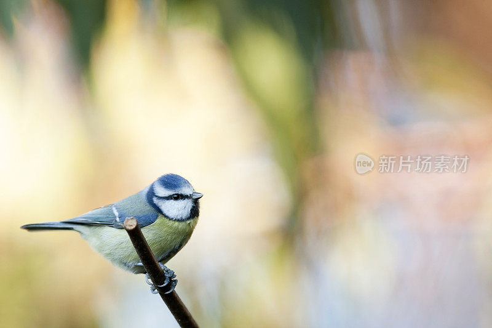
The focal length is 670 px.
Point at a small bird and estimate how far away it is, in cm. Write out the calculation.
Pixel: (154, 220)
Edge pixels: (22, 228), (198, 212)
Apparent size = √((198 - 22)² + (228 - 212)²) = 177 px
Real size ≈ 11.2 cm
Depth = focal length × real size / apparent size = 670 × 11.2 / 177 = 42.4 cm
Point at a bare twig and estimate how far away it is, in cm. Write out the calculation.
Pixel: (158, 275)
Edge pixels: (126, 218), (187, 325)
Apparent size = √((187 - 126)² + (325 - 218)²) = 123 px
Real size ≈ 6.6 cm
Depth = focal length × real size / apparent size = 670 × 6.6 / 123 = 36.0 cm
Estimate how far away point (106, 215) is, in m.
0.44
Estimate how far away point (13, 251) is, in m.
0.63
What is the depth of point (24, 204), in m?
0.62
